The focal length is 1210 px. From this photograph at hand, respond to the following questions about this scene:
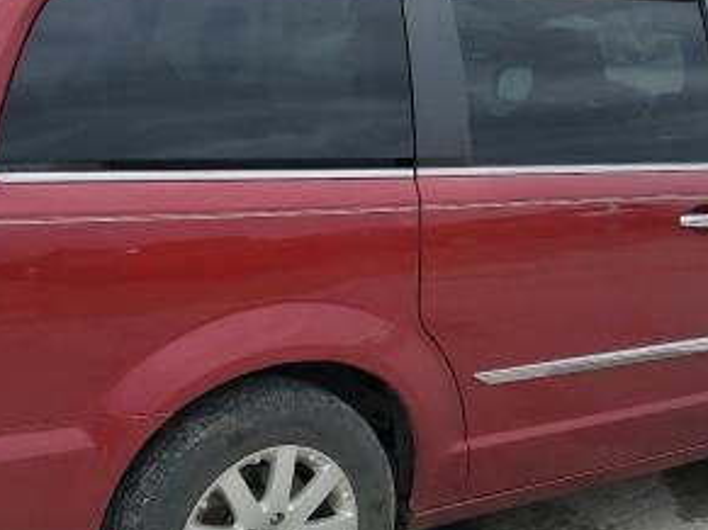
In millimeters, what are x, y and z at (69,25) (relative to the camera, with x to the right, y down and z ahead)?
(-567, -476, 2442)

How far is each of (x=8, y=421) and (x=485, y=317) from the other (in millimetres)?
1194

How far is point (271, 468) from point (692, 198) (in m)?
1.45

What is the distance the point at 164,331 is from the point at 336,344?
42cm

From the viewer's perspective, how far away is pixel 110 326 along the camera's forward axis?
2.41 meters

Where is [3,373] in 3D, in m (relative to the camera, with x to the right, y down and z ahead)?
(-0.67, 0.21, 2.32)

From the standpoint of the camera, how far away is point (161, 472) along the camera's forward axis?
2.53 meters

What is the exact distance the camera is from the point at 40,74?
7.84ft

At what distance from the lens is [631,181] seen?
3.25 m

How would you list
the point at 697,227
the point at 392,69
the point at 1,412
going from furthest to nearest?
the point at 697,227 → the point at 392,69 → the point at 1,412

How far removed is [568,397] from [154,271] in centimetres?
129

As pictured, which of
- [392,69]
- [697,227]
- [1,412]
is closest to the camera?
[1,412]

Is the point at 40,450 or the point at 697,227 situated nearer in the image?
the point at 40,450

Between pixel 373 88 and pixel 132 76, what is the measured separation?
594 millimetres

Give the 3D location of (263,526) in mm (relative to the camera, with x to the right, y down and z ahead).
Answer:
(-202, 589, 2710)

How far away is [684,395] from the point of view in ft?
11.5

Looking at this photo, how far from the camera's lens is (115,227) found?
2.40 meters

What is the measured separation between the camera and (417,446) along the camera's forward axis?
2.96m

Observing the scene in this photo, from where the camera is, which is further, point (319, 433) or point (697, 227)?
point (697, 227)

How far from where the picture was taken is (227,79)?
262 cm

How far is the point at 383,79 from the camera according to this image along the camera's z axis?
2840 millimetres

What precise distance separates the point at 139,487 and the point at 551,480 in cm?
125

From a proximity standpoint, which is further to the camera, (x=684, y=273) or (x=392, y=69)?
(x=684, y=273)
